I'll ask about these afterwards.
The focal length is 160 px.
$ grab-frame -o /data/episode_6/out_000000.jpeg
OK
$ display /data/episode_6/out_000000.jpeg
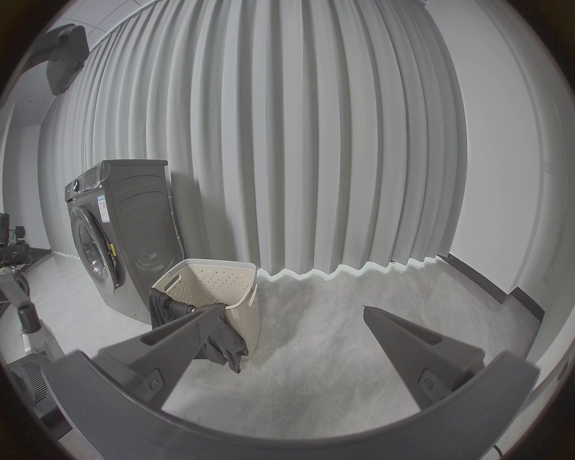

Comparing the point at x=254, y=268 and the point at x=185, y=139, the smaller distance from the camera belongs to the point at x=254, y=268.
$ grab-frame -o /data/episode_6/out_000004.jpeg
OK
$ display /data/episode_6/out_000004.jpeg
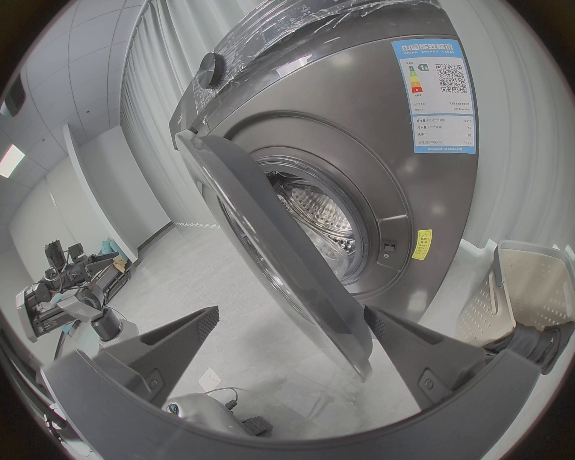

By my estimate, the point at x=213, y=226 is 77.4 inches from the camera.
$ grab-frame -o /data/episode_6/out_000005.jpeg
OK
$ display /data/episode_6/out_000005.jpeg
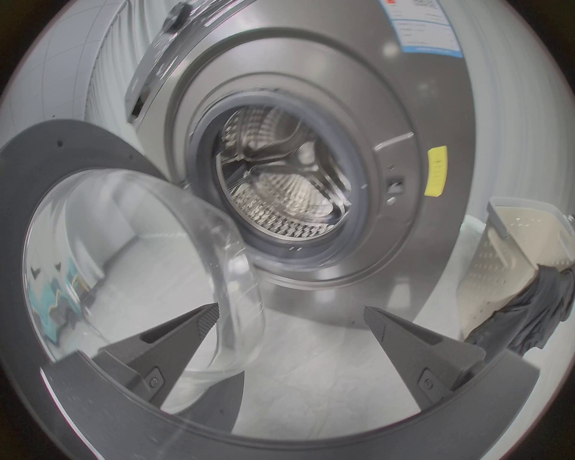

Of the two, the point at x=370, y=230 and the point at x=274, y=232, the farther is the point at x=274, y=232.
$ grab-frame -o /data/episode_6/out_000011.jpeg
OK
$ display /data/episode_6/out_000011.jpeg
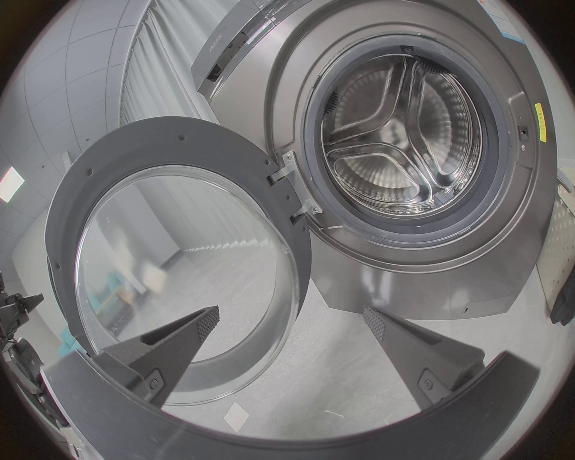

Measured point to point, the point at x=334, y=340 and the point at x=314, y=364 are 3.9 inches apart.
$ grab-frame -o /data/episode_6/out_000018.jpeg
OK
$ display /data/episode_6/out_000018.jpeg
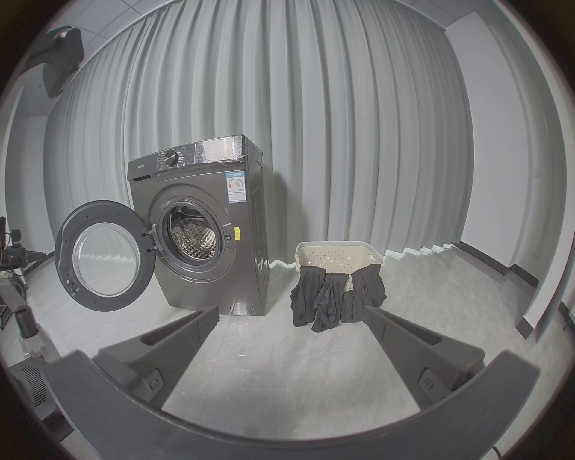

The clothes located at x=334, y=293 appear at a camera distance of 22.3 inches.
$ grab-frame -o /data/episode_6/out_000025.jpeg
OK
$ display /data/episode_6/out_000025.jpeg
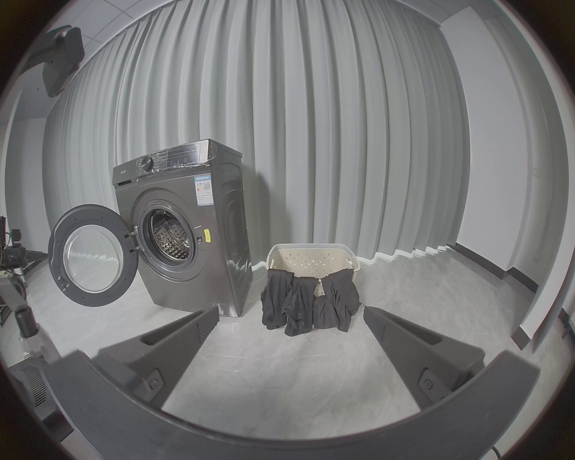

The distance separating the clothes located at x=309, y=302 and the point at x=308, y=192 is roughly 28.8 inches.
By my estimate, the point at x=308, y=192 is 41.5 inches from the camera.
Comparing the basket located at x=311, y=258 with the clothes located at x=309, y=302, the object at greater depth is the basket.
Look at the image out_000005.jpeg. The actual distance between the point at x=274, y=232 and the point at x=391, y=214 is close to 11.1 inches.
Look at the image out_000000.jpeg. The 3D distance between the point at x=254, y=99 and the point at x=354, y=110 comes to 24.2 inches.
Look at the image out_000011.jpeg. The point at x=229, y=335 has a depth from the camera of 25.3 inches.
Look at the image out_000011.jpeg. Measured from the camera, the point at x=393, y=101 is 11.5 inches away.
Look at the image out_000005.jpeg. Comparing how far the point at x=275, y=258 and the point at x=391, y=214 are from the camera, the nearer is the point at x=391, y=214.
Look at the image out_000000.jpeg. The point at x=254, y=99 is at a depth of 29.2 inches.
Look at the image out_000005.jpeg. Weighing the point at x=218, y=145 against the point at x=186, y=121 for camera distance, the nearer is the point at x=186, y=121.
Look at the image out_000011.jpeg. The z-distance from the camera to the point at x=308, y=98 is 7.3 inches.
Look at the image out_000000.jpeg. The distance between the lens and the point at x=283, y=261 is 43.5 inches.
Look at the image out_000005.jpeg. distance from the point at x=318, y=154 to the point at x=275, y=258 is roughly 12.7 inches
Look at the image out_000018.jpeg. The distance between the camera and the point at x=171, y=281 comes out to 26.8 inches.
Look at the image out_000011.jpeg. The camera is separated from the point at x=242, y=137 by 8.5 inches.
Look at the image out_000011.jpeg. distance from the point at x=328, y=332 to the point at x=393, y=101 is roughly 28.8 inches
